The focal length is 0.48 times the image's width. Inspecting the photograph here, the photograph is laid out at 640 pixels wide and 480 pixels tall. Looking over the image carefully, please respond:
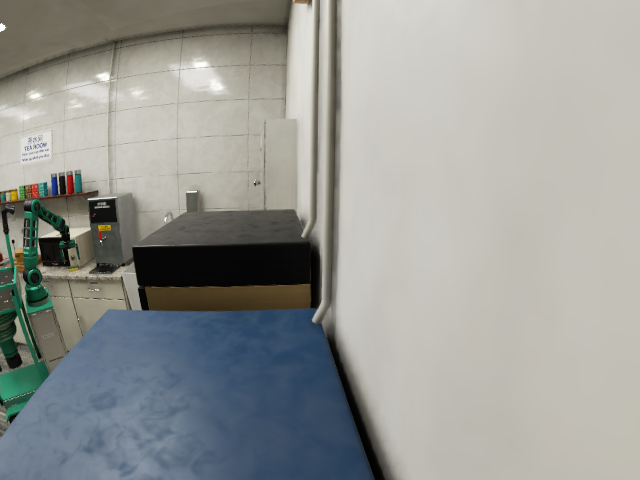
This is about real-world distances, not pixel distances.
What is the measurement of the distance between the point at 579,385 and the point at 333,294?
478mm

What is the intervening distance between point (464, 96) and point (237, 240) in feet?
1.987

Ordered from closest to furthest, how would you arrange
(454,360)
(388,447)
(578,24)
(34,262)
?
(578,24) < (454,360) < (388,447) < (34,262)

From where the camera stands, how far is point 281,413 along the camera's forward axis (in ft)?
1.079

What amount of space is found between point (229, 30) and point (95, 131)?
145.5 cm

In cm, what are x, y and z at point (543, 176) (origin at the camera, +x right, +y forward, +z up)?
(9.0, 10.0, 2.5)

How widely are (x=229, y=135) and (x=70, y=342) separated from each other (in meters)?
2.295

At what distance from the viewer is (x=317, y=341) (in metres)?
0.491

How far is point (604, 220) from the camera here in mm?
72

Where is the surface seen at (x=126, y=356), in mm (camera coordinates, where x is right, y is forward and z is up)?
(-308, 401, -185)

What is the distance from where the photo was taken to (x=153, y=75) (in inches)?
82.08

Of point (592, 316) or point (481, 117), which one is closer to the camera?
point (592, 316)

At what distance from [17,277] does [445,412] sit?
8.259ft

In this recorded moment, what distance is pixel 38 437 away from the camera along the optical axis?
203 millimetres

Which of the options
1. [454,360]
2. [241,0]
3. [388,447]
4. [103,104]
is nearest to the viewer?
[454,360]

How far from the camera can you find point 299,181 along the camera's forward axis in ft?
3.826

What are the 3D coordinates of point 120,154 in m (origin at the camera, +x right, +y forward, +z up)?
(-1.712, 2.203, 0.734)

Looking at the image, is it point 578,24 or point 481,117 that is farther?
point 481,117

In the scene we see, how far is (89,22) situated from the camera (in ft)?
4.779

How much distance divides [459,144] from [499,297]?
0.287 ft

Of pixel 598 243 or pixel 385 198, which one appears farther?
pixel 385 198

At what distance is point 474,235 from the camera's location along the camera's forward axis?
0.495ft

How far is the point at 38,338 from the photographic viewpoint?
1.354 metres
